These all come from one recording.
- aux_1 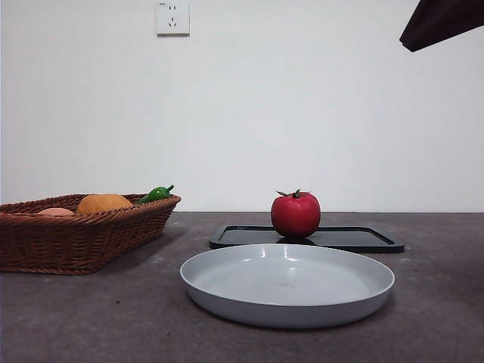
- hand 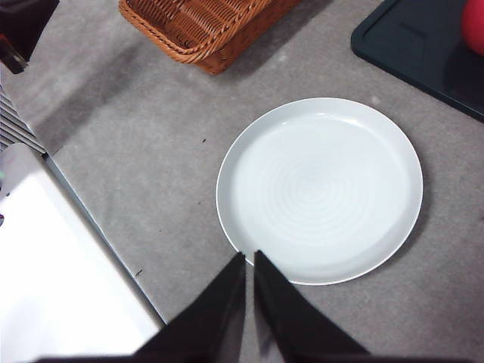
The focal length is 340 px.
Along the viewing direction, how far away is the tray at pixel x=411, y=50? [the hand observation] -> 35.8 cm
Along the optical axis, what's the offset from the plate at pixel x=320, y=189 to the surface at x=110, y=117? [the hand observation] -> 12.9 cm
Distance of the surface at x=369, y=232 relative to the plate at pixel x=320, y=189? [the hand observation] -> 5.8 cm
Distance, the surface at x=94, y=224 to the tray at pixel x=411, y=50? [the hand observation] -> 39.6 cm
